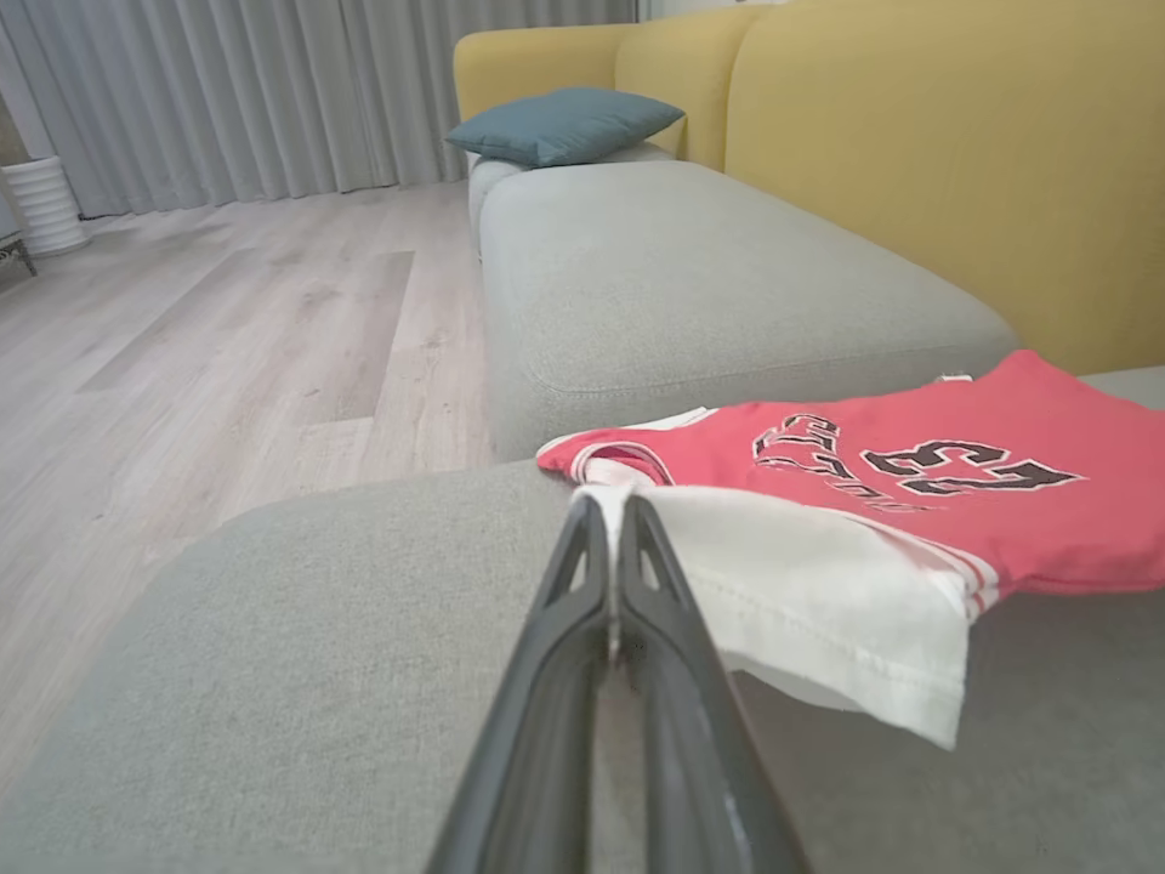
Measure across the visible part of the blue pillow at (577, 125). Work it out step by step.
Real size ≈ 65.4 cm
Opposite edges: (447, 138), (683, 115)
Apparent size = √((683 - 447)² + (138 - 115)²) = 237 px
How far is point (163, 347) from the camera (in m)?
1.53
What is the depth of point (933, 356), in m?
0.60
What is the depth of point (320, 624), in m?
0.29
